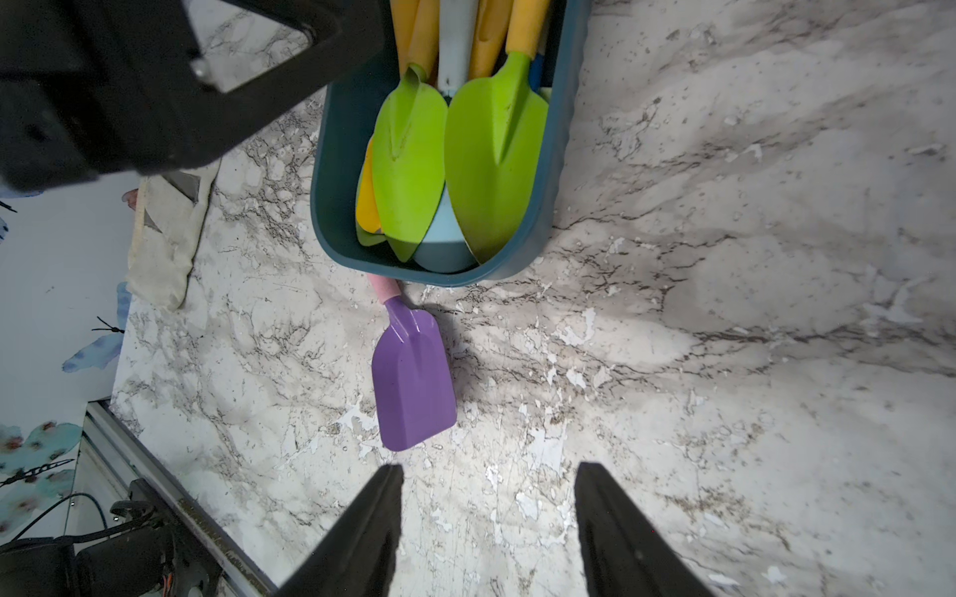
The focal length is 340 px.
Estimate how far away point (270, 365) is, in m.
0.337
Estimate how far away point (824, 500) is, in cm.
15.4
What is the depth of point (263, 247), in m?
0.357
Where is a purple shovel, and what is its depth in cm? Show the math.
Position in the image: (410, 361)
Opposite edges: (400, 291), (421, 441)
Size in pixels = √((421 − 400)² + (441 − 291)²) = 151 px
True size ≈ 10.7 cm
Distance = focal length × true size / size in pixels = 340 × 10.7 / 151 = 24.1 cm
